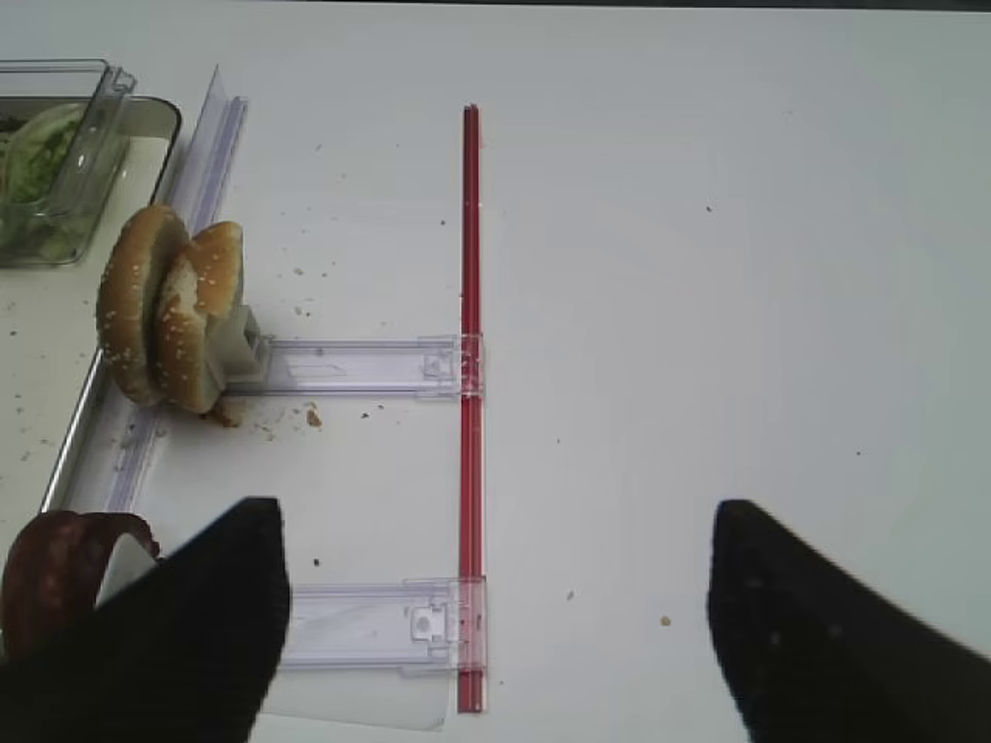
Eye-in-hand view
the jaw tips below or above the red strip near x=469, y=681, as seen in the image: above
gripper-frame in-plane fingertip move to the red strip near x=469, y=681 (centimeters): left: 1.1, down: 17.1
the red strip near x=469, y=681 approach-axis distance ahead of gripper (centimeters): 14.4
